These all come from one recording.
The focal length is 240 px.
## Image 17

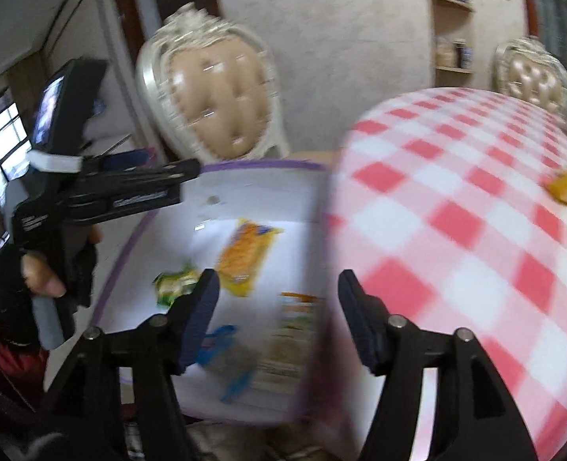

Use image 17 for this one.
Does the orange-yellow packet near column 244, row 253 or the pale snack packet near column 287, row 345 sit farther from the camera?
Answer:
The orange-yellow packet.
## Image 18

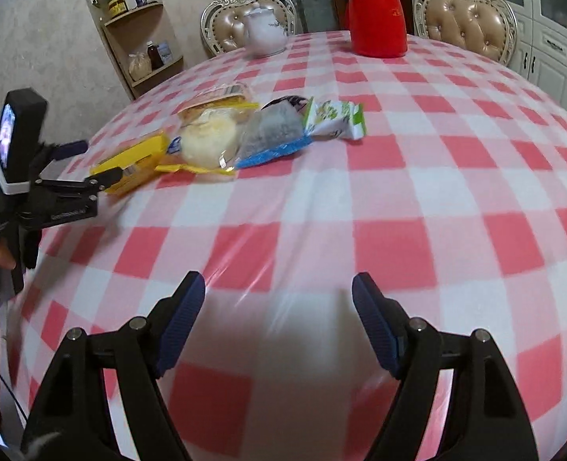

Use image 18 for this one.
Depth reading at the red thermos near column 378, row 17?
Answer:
About 32.7 cm.
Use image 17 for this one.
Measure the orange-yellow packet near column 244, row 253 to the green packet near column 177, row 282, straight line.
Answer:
About 10.7 cm.
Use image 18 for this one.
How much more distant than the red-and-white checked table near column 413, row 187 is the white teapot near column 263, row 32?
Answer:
About 28.4 cm.
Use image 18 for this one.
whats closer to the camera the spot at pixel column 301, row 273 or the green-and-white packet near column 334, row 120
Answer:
The spot at pixel column 301, row 273.
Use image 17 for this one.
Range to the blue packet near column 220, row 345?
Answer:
About 26.3 cm.
